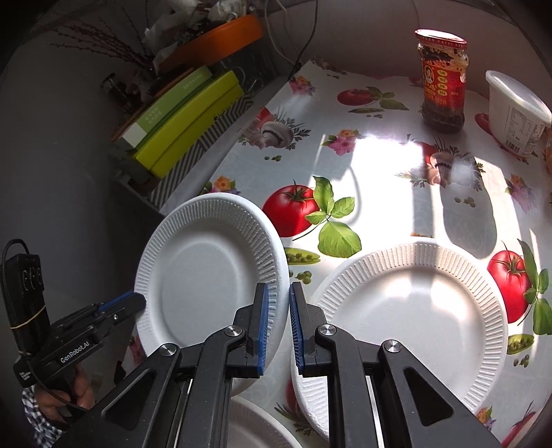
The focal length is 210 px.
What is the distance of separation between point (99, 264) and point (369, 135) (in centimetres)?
110.7

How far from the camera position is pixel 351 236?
7.26 inches

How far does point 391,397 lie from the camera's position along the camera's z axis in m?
0.044

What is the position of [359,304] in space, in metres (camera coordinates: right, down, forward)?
(0.066, 0.057, 0.152)

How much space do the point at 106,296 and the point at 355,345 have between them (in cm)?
114.7

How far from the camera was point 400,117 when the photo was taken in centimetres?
22.9

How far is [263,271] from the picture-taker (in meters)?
0.137

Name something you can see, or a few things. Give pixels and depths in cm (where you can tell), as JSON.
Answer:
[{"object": "tablecloth", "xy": [379, 165], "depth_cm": 20.6}, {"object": "sauce jar", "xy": [443, 82]}]

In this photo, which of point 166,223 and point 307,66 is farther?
point 307,66

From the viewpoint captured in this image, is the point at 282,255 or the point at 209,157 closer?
the point at 282,255

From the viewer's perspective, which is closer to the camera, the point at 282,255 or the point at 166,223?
the point at 282,255

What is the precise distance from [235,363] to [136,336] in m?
0.272

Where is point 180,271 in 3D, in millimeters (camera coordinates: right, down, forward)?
(-87, 34, 177)

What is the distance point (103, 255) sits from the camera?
746 mm

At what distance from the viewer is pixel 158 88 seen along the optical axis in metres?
0.334

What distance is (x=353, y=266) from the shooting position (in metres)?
0.157

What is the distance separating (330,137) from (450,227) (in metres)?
0.192

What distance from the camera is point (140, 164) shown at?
0.307 m
